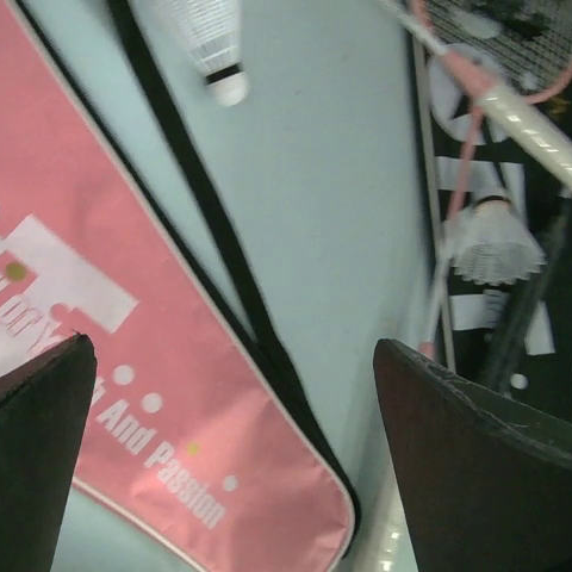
Q: Would the white shuttlecock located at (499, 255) mostly fit inside a crop of the image's right half?
A: Yes.
Q: If air were blown at the white shuttlecock from the outside inward toward the photo's middle, which way would the white shuttlecock be pushed, left or right?
A: Left.
